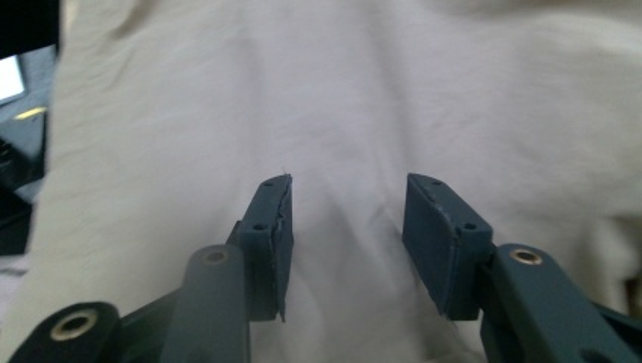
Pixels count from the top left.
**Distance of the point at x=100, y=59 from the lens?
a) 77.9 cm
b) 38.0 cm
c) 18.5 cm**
c

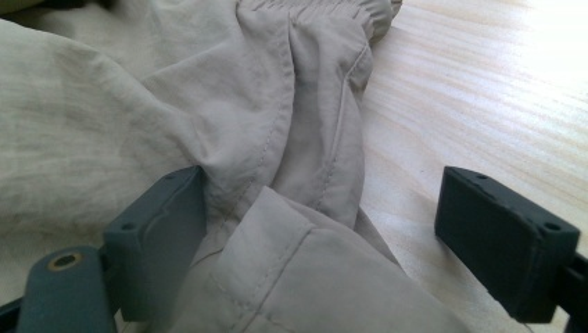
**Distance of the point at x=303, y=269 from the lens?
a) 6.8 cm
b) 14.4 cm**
a

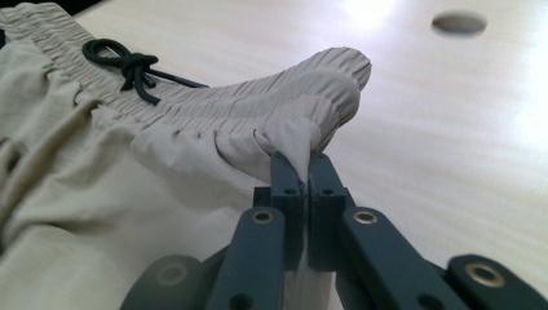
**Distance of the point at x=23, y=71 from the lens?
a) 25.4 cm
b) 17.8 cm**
a

